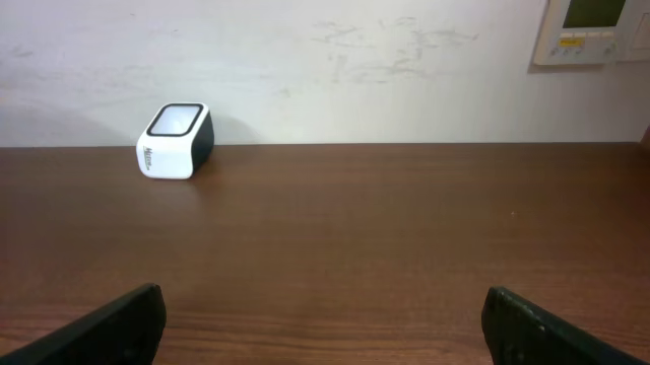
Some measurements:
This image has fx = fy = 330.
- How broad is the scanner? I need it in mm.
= 119
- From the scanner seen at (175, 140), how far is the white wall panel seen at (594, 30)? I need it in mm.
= 691
